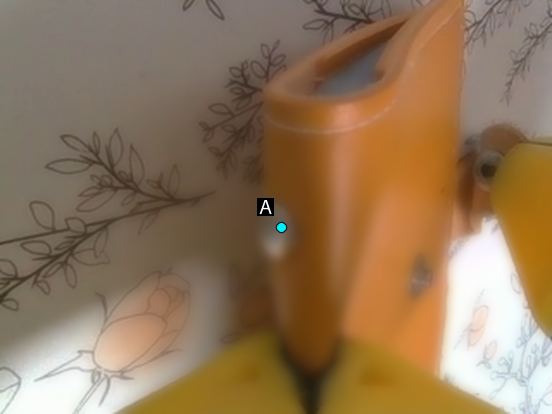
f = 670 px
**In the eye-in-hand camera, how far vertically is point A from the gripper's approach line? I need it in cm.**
up: 2.9 cm

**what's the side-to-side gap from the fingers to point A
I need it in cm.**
left: 0.3 cm

